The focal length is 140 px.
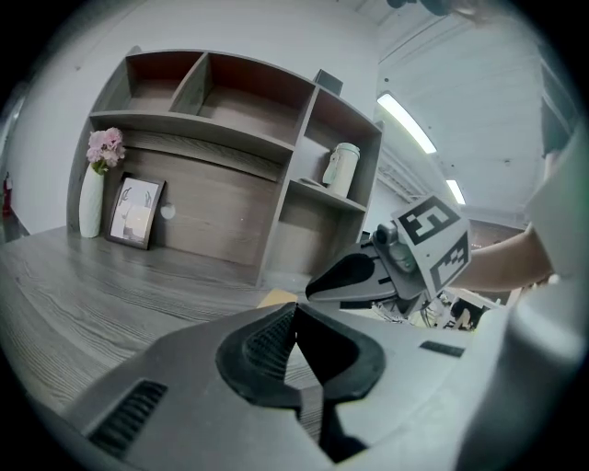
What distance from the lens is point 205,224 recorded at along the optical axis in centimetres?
37.3

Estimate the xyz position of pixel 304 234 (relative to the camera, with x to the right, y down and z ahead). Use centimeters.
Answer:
(3.8, -0.5, 47.5)

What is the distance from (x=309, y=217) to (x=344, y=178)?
0.554ft

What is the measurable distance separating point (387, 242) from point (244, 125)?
1.537ft

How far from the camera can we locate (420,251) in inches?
3.80

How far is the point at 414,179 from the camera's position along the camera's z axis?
2.696 meters

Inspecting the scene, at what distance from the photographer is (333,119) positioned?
14.37 inches

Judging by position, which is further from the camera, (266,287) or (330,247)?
(330,247)

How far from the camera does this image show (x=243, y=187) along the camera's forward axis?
1.258 ft

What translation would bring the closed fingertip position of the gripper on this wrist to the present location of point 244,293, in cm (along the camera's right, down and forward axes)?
(-11.5, 7.5, 17.3)

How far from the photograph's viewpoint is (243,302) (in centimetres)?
25.5

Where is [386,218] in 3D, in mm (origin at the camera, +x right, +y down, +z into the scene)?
(2907, -534, 3813)

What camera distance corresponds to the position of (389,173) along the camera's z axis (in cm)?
299.6

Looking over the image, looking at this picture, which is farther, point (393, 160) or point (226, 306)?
point (393, 160)

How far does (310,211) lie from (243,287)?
314mm

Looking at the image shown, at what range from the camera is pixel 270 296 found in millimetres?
205

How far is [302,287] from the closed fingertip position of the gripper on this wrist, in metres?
0.304

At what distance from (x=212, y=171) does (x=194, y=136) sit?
0.109 meters

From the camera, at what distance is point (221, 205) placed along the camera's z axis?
37.6cm

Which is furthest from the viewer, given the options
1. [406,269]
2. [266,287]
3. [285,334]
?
[266,287]

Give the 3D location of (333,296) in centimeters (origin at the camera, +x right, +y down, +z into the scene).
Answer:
(4.5, 6.9, 14.5)

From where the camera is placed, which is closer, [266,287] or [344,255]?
[344,255]

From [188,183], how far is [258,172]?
20.9 cm

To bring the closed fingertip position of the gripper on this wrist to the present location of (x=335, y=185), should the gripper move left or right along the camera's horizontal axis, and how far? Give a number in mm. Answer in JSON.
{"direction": "right", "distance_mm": 121}

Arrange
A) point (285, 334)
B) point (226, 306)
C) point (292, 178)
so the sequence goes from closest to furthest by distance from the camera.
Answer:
1. point (285, 334)
2. point (226, 306)
3. point (292, 178)

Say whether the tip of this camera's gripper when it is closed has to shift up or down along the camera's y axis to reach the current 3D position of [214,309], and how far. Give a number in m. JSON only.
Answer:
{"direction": "down", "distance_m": 0.076}

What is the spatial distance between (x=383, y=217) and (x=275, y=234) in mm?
4373
